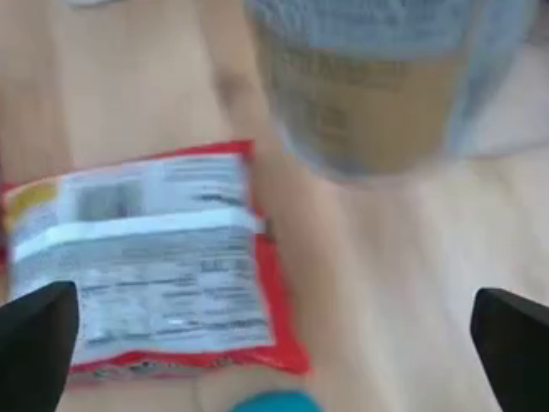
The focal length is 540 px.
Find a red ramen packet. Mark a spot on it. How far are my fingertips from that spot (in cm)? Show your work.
Where the fingertips would meet: pixel (280, 308), depth ≈ 10.9 cm
Red ramen packet: pixel (141, 229), depth ≈ 23.8 cm
Forward = object depth - fingertip depth = 23.8 - 10.9 = 12.9 cm
Right of the fingertips ≈ -4.9 cm
Down from the fingertips ≈ -1.3 cm
Distance = sqrt(forward^2 + right^2 + down^2) = sqrt(12.9^2 + (-4.9)^2 + (-1.3)^2) = 13.9 cm
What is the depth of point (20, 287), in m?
0.235
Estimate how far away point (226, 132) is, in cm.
29.8
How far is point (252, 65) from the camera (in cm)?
31.1
